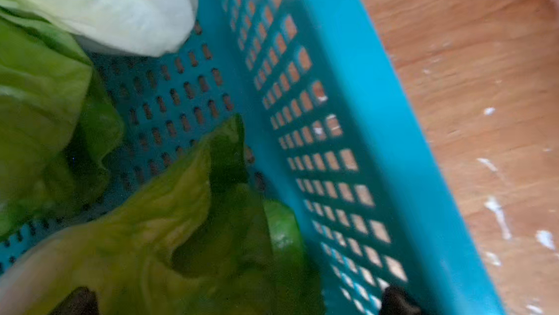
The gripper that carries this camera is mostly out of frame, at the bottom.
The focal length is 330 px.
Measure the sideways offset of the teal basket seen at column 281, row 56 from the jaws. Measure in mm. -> right: 17 mm
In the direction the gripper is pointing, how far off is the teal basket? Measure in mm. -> 59 mm
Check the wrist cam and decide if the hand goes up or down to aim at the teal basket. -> up
